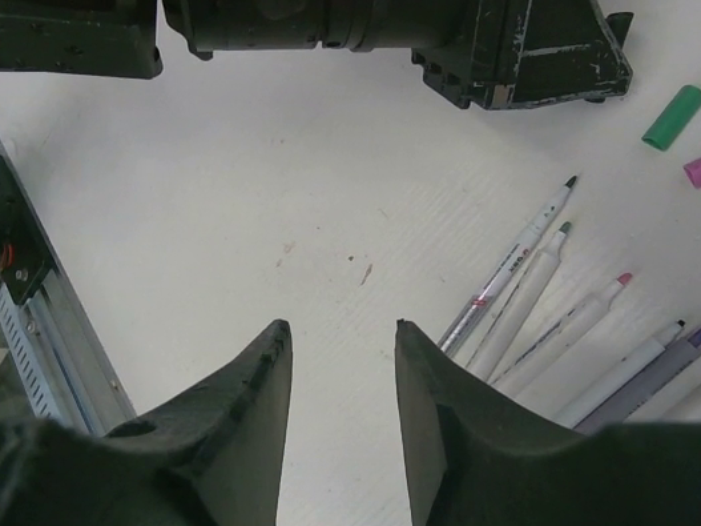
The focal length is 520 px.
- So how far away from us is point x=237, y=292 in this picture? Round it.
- About 39 centimeters from the camera.
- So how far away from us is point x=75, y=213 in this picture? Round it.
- About 52 centimeters from the camera.
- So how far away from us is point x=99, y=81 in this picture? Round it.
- About 53 centimeters from the camera.
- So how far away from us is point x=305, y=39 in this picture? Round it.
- About 19 centimeters from the camera.
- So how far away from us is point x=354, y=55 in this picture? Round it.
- About 36 centimeters from the camera.
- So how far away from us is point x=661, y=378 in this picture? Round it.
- About 24 centimeters from the camera.
